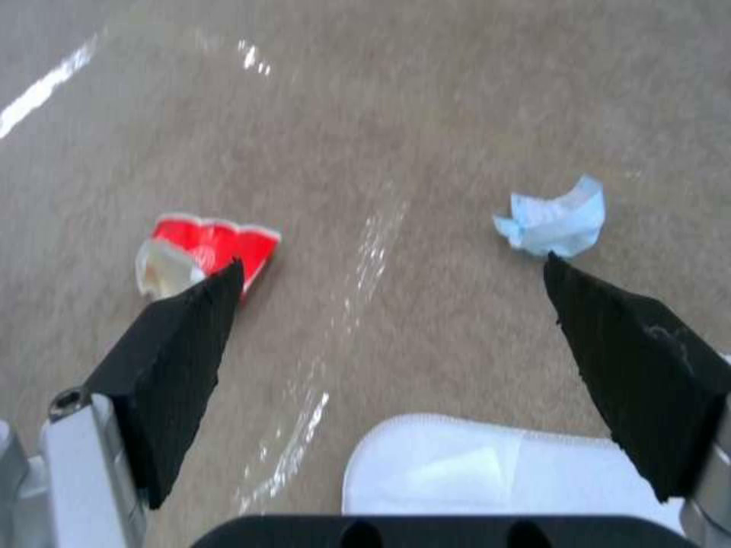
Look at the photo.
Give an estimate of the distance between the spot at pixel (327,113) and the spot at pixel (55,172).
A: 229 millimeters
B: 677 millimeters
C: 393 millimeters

C

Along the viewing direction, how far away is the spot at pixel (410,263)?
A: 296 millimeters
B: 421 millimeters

B

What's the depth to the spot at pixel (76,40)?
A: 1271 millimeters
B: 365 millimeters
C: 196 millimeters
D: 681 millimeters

D

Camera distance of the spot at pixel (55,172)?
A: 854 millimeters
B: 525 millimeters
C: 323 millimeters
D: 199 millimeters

B

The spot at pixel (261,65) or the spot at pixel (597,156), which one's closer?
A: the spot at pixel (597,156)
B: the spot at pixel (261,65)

A

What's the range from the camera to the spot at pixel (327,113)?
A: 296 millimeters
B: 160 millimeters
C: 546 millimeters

C

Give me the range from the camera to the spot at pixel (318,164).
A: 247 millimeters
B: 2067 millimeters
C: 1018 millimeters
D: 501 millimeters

D

